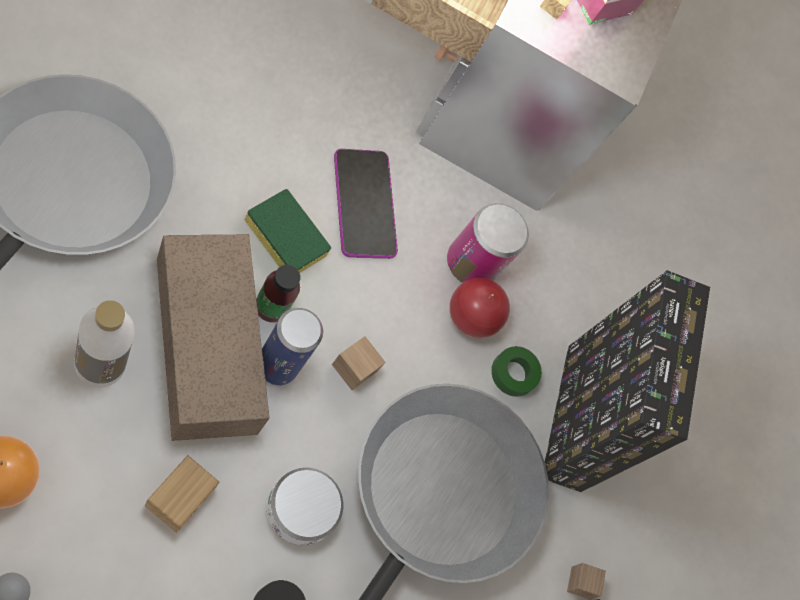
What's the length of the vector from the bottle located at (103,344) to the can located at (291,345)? They're about 0.20 m apart.
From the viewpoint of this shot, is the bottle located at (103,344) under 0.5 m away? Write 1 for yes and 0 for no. 0
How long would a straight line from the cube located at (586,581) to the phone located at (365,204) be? 0.55 m
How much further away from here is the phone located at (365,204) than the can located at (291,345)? 0.24 m behind.
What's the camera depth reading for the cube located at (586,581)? Roughly 1.41 m from the viewpoint.
